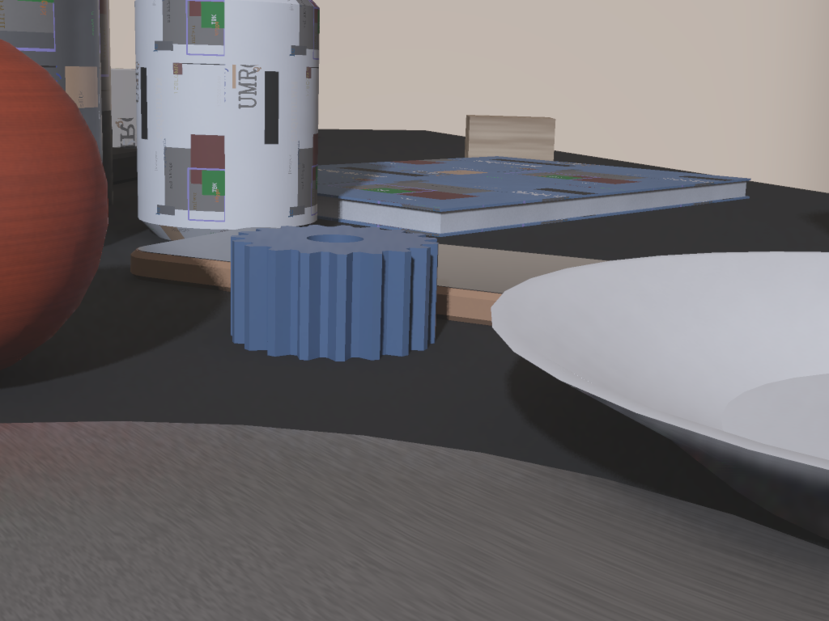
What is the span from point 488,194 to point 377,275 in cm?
25.4

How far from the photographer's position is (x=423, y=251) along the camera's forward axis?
25.2cm

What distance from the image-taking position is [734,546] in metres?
0.117

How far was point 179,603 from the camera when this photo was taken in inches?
4.65

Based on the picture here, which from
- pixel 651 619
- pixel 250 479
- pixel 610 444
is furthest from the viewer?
pixel 610 444

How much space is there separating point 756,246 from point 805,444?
264 mm

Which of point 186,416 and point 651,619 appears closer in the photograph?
point 651,619

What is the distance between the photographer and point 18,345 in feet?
0.674

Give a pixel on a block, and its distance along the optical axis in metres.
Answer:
(510, 137), 0.749 metres

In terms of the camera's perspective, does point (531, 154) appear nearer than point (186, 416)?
No

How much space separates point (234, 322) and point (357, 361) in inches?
1.22

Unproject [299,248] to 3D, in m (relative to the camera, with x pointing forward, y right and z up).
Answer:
(0.246, -0.024, 0.013)

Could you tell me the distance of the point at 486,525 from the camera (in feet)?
0.412

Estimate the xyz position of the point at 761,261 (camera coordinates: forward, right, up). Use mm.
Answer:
(259, 77, 11)

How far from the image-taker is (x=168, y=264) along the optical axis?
0.322 metres

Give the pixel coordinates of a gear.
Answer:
(333, 291)

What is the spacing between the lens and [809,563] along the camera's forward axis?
0.112 metres

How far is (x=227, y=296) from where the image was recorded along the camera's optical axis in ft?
1.017

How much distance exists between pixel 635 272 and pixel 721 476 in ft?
0.265
